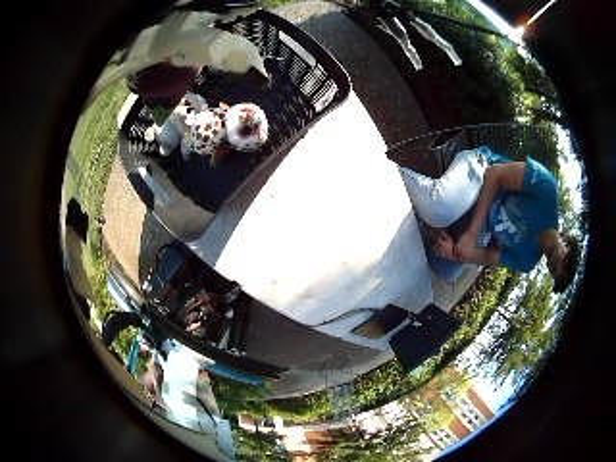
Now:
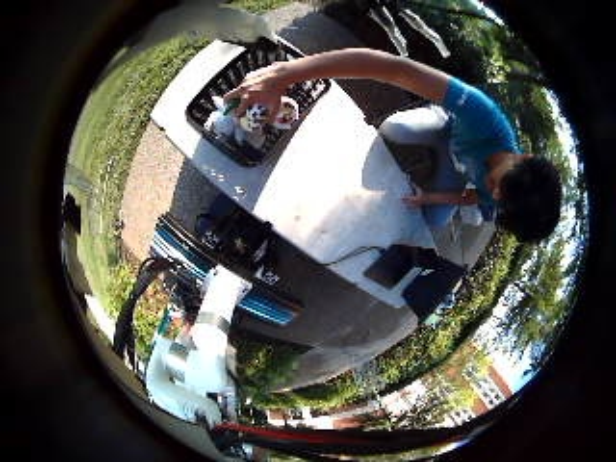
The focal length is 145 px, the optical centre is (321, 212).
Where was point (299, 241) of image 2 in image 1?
[275, 305]
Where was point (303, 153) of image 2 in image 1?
[288, 198]
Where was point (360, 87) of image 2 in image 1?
[377, 104]
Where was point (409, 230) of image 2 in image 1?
[411, 289]
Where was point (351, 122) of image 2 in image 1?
[367, 156]
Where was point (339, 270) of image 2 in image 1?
[323, 329]
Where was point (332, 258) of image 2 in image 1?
[315, 321]
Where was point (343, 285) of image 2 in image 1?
hidden
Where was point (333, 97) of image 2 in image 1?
[347, 114]
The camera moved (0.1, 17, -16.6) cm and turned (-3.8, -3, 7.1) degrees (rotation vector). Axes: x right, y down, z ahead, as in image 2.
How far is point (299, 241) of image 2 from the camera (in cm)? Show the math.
Match in image 1: (275, 305)
Lens distortion: too large to triangulate
Depth ≈ 61.9 cm
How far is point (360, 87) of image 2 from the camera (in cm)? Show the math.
Match in image 1: (377, 104)
Lens distortion: too large to triangulate
Depth ≈ 87.3 cm
